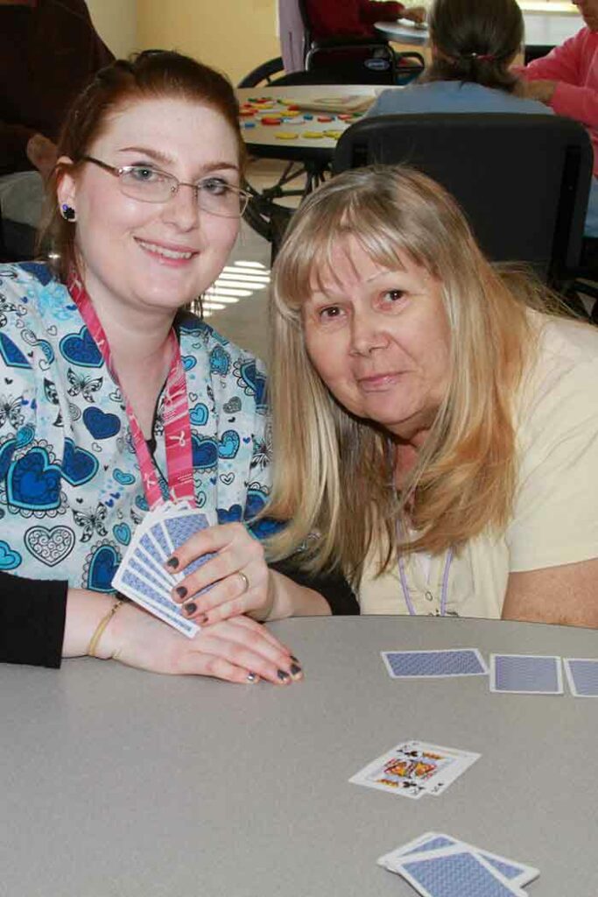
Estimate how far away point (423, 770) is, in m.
1.197
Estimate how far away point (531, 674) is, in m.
1.400
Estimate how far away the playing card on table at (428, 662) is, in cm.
142.5
